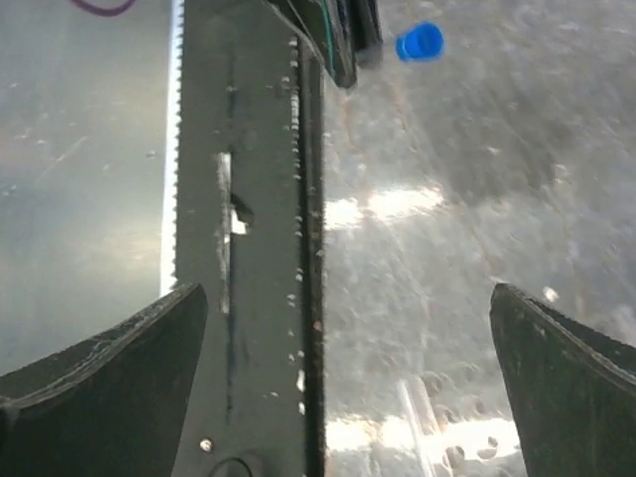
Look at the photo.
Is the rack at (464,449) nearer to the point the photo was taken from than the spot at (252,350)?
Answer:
Yes
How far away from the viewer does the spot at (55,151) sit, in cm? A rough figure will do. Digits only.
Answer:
53
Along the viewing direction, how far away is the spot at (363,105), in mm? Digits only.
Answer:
386
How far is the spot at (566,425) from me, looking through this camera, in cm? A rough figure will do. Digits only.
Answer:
10
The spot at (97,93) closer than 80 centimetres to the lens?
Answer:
Yes
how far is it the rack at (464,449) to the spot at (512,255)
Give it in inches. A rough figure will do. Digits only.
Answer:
5
